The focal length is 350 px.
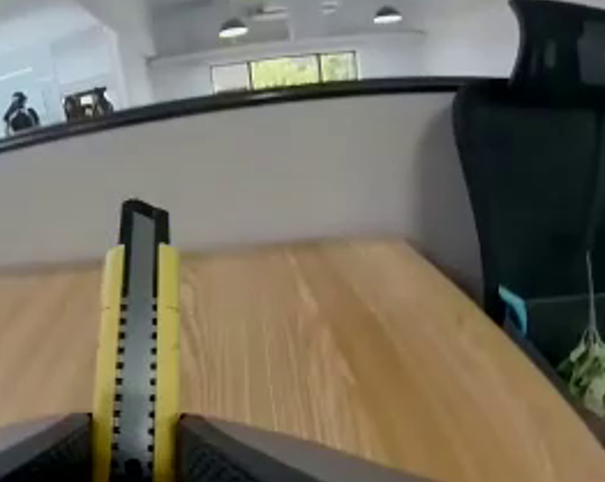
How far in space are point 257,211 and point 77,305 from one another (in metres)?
0.349

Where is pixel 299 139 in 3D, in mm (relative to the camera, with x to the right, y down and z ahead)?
(0, -170, 604)

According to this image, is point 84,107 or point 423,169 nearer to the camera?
point 423,169

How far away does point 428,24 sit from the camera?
21.485ft

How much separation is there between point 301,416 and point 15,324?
41.6cm

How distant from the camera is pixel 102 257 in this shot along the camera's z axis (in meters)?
0.579

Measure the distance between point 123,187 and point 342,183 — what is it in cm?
38.9

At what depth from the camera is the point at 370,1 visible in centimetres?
620.5

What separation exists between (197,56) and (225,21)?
80.3cm

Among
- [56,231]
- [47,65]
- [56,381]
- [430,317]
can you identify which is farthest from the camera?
[47,65]

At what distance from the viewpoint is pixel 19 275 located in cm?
50.4

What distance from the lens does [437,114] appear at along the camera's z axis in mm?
653

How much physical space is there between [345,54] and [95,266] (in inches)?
275.71

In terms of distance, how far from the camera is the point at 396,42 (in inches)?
260.04

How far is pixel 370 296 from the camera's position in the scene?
492 mm

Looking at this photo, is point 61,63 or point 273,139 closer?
point 273,139

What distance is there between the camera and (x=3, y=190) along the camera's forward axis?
0.477 meters

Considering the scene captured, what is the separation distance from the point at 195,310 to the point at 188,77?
254.04 inches

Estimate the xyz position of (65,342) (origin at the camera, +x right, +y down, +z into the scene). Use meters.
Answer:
(-0.286, 0.133, 0.354)

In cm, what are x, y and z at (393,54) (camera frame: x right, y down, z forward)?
(192.0, -345.5, 668.4)

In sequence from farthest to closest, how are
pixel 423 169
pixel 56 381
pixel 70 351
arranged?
pixel 423 169 → pixel 70 351 → pixel 56 381

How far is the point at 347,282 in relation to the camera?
1.723 feet

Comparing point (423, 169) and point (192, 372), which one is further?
point (423, 169)
